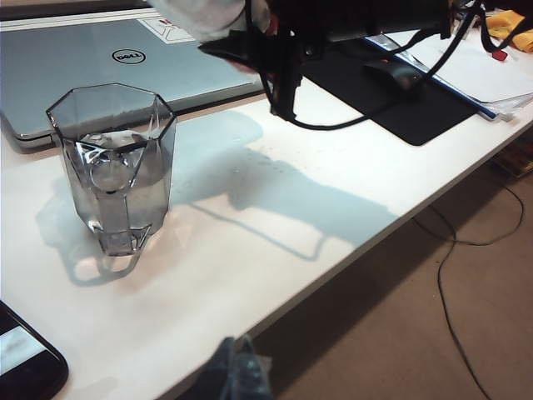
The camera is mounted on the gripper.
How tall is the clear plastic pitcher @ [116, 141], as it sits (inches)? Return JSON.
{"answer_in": 4.1}

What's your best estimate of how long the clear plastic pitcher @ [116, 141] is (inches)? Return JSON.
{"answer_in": 4.6}

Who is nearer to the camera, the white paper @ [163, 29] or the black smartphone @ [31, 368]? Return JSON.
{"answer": "black smartphone"}

